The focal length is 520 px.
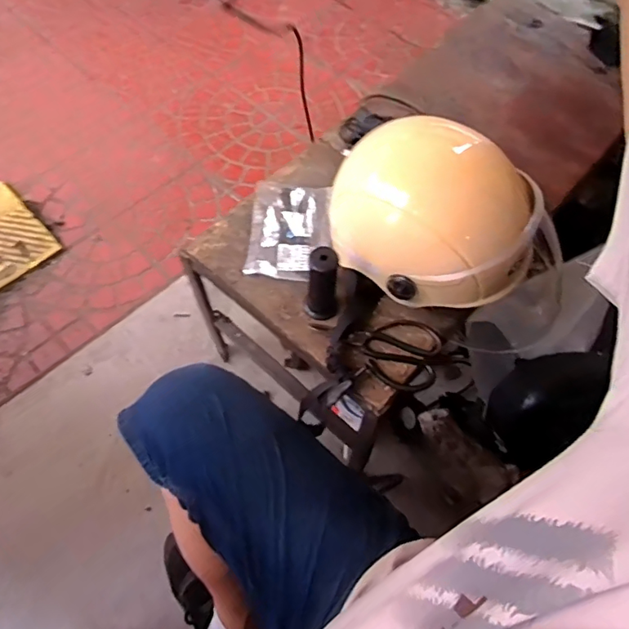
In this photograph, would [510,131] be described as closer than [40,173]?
Yes

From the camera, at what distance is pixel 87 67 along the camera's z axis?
148.1 centimetres

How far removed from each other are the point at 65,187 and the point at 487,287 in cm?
106.9

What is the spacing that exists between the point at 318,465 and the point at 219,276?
0.924 ft

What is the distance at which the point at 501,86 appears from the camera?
88.4cm

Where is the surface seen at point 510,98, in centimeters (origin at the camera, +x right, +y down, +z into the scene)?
(32.6, -36.0, 87.3)

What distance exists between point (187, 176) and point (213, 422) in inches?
34.34

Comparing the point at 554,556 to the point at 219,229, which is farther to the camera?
the point at 219,229

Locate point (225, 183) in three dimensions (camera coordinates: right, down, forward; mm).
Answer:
(-212, -314, 1256)

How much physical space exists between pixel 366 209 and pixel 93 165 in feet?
3.138

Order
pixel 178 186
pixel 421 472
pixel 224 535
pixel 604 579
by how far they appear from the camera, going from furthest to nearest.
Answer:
pixel 178 186 > pixel 421 472 > pixel 224 535 > pixel 604 579

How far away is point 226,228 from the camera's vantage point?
72.8 centimetres

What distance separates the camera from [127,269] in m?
1.115

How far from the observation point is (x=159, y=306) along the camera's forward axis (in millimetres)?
1084

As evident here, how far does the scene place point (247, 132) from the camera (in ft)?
4.437

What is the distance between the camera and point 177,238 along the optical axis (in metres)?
1.173

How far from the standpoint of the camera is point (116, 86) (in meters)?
1.439

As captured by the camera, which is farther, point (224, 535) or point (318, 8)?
point (318, 8)

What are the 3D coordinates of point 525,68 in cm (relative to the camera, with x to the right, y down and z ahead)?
(36.1, -42.1, 89.5)

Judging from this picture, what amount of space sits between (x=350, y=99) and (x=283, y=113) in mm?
195

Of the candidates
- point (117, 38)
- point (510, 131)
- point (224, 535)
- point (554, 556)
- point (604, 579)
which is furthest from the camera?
point (117, 38)

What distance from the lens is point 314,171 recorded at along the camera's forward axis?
0.781m

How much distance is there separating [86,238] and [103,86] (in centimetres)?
52.3
